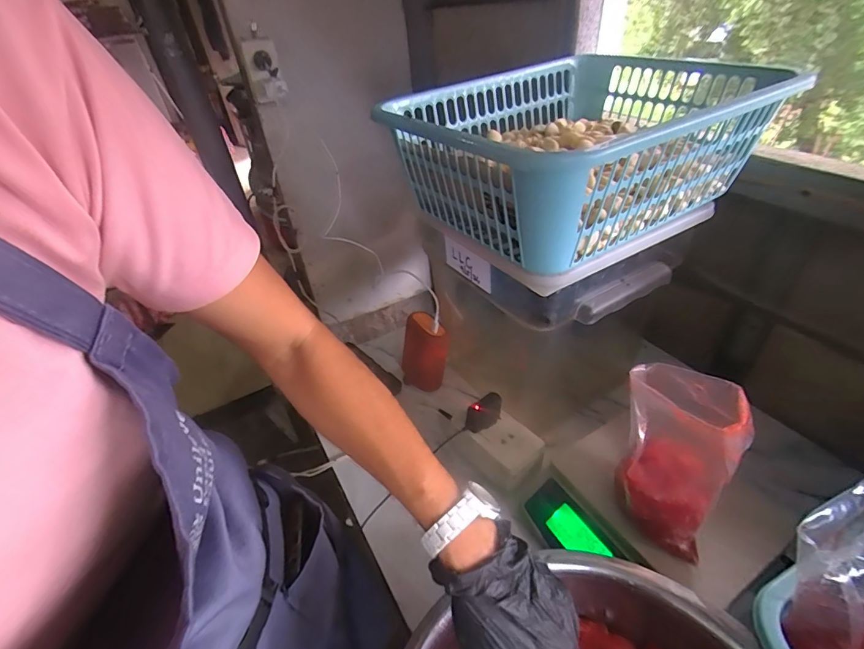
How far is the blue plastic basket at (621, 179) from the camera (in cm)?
50.2
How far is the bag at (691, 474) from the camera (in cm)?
42.0
